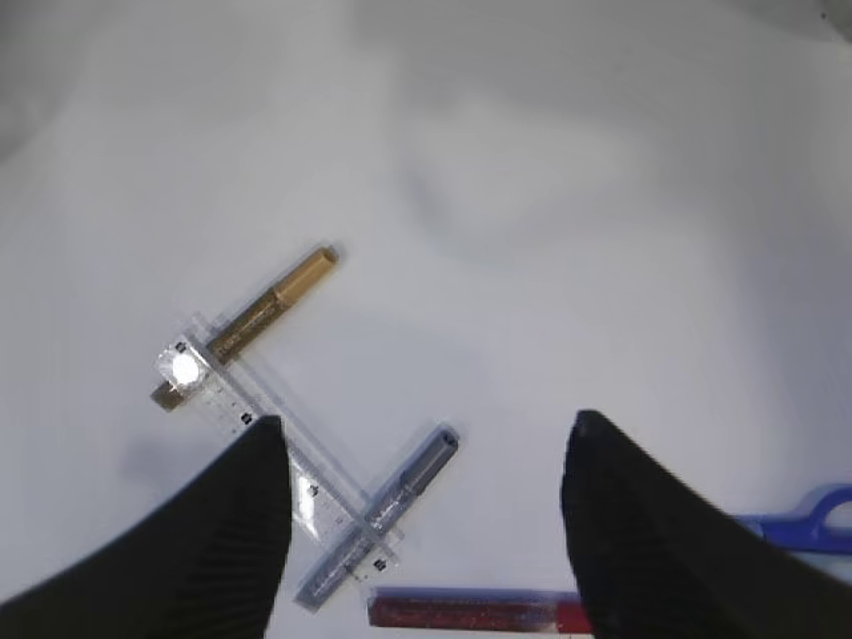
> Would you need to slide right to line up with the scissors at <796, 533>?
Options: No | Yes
Yes
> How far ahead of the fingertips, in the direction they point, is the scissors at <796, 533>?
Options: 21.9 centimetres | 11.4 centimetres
11.4 centimetres
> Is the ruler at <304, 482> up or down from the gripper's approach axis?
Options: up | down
down
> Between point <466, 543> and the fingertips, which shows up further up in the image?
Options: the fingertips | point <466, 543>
the fingertips
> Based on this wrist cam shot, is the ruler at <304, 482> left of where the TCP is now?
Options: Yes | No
Yes
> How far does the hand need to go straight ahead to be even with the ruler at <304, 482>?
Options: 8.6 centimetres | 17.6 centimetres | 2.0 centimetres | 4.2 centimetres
17.6 centimetres
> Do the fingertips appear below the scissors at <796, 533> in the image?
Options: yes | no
no
